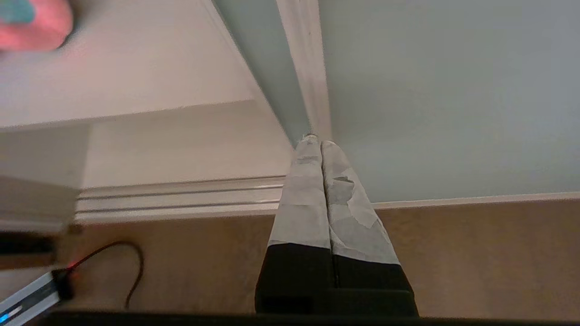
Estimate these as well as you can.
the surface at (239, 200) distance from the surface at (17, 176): 57.6 centimeters
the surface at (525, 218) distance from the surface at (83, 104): 110.2 centimeters
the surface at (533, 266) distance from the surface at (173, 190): 106.5 centimeters
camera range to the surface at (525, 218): 83.3 centimeters
